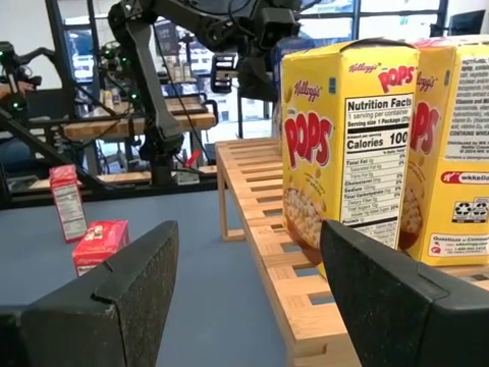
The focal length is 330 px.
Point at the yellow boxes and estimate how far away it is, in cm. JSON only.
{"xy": [350, 153], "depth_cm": 15.5}
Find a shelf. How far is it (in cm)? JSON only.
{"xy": [269, 254], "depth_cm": 21.7}
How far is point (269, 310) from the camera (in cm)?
40.0
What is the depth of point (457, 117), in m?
0.155
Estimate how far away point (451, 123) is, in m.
0.156
